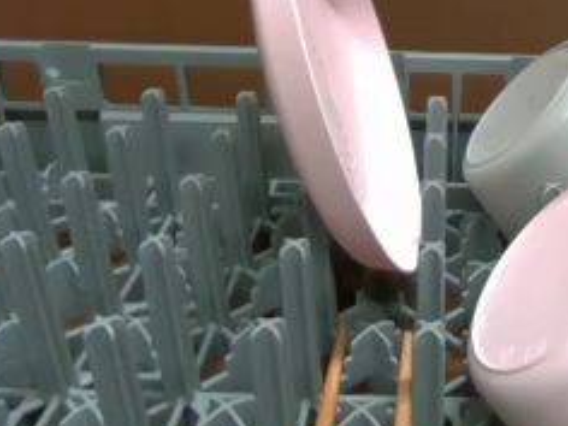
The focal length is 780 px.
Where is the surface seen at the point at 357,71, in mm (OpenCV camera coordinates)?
(42, -79, 443)

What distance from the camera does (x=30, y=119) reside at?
1.774 feet

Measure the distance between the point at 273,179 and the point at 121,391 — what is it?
0.23m

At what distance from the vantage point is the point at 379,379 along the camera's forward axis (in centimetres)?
35.2

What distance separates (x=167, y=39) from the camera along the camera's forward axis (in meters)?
0.63

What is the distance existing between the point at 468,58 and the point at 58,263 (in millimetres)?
252

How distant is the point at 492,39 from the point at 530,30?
0.03 m

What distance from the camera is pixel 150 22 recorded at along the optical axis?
0.63 meters

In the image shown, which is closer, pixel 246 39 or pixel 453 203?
pixel 453 203

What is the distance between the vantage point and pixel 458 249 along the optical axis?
1.399 ft

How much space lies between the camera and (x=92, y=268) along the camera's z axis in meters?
0.40

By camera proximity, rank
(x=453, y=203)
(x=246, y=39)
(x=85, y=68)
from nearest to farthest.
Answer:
(x=453, y=203), (x=85, y=68), (x=246, y=39)

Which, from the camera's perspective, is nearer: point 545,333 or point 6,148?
point 545,333

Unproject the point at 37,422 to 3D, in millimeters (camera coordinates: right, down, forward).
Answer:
(-99, 87, 353)

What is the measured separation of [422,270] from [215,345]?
0.10 meters

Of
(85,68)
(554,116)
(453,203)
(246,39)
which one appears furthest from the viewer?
(246,39)

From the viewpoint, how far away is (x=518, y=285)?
0.893ft

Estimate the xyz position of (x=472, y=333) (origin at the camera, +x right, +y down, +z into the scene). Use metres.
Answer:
(0.068, 0.044, 0.277)

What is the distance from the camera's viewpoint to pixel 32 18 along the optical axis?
0.65 metres

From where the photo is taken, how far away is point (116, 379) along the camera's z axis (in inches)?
10.81

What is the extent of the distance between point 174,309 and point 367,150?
138 millimetres

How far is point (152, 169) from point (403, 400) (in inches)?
9.47

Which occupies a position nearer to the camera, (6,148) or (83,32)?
(6,148)
